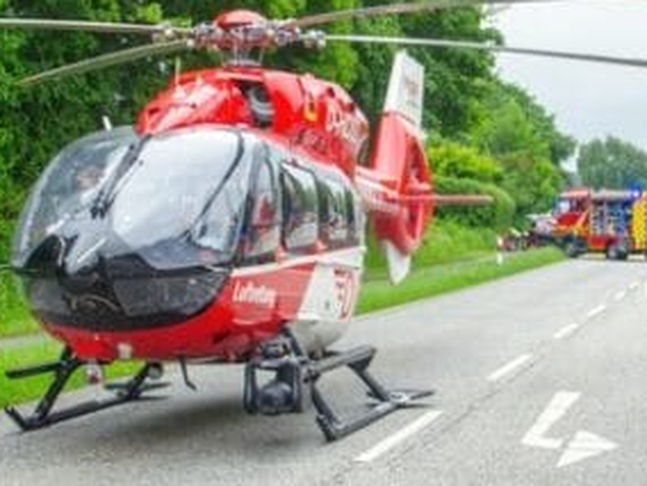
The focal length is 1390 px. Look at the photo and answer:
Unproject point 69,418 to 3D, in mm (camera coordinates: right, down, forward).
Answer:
(-2158, 1495, 11738)

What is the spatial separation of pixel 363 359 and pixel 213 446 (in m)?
1.94

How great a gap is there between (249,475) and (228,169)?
2.31 meters

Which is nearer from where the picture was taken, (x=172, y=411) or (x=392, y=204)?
(x=172, y=411)

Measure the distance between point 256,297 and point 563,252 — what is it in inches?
2060

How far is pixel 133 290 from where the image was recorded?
31.5 feet

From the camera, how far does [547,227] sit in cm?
7282

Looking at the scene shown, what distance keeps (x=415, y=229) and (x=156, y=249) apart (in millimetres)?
9232

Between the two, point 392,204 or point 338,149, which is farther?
point 392,204

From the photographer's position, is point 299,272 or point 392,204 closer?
point 299,272

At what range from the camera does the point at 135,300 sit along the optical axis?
9640 mm

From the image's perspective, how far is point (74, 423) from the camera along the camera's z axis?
1167 cm

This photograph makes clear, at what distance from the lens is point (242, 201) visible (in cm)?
1022

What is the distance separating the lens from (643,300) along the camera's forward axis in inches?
1186

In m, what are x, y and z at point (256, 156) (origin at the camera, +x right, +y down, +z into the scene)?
(-0.51, -0.66, 10.63)

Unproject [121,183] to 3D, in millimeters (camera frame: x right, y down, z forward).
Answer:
(-1474, -431, 10069)

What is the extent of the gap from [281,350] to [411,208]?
791 centimetres

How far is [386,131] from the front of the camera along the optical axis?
18183 mm

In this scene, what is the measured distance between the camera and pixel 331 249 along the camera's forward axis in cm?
1231

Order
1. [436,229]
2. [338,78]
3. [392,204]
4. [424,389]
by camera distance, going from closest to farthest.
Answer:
[424,389] → [392,204] → [338,78] → [436,229]

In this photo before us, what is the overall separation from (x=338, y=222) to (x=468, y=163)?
176ft

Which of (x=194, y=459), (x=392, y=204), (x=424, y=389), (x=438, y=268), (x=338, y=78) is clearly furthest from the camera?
(x=438, y=268)

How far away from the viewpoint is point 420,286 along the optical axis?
31950 millimetres
